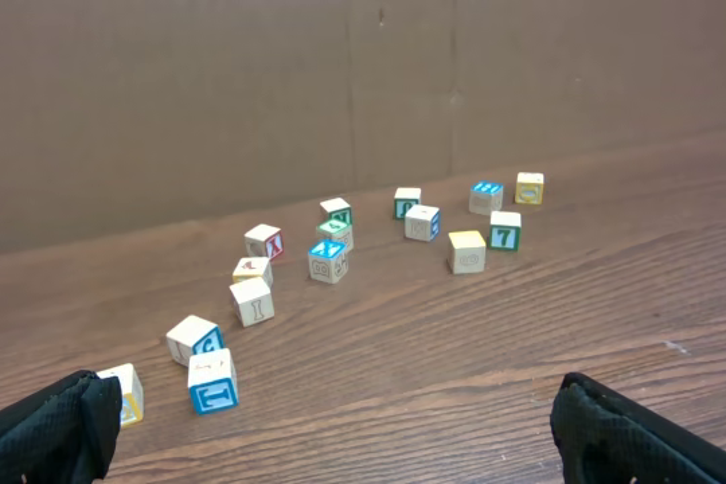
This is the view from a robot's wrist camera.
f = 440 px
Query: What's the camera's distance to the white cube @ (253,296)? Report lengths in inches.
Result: That's 15 in.
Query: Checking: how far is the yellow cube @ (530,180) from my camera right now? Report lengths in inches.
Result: Its depth is about 21 in.
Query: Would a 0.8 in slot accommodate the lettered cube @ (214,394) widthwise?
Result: No
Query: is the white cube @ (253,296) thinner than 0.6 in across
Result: No
